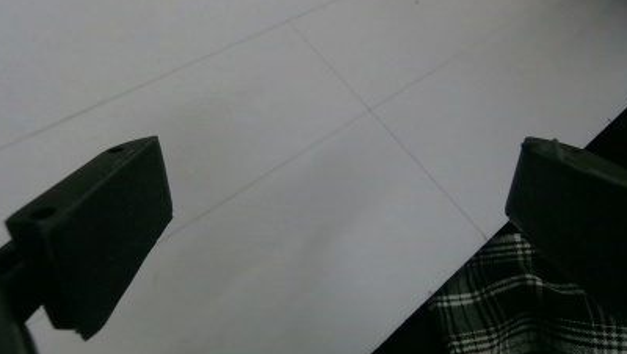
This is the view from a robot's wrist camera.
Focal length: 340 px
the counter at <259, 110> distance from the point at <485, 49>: 18.5 cm
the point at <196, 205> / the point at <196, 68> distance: 9.5 cm
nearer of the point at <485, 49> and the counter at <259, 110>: The counter at <259, 110>
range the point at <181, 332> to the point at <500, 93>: 25.7 cm
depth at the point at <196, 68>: 22.1 cm
